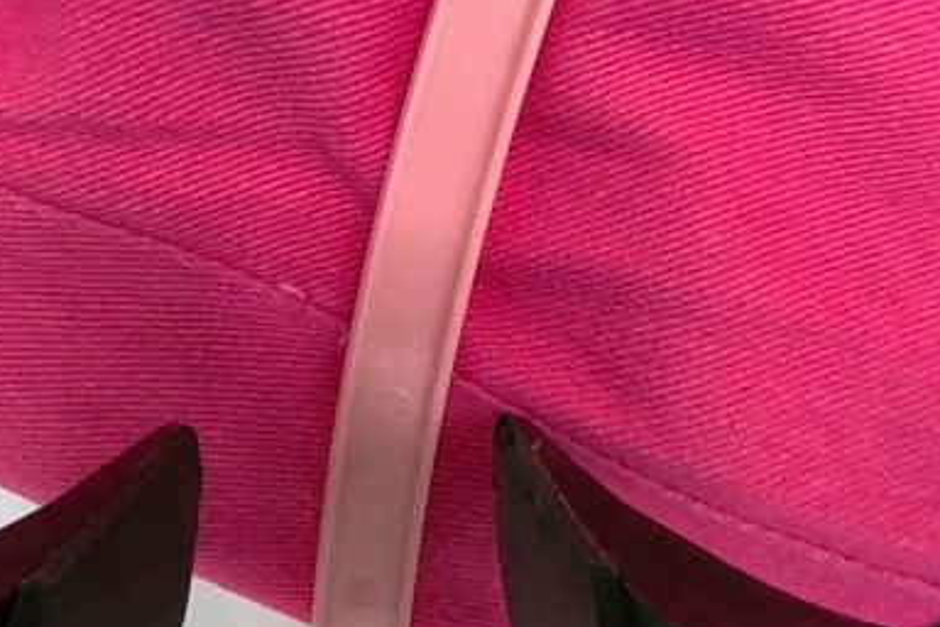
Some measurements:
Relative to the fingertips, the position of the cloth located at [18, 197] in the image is higher.
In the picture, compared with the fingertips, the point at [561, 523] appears lower.
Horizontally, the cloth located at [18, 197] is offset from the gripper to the left.
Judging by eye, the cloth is 148 mm from the camera.
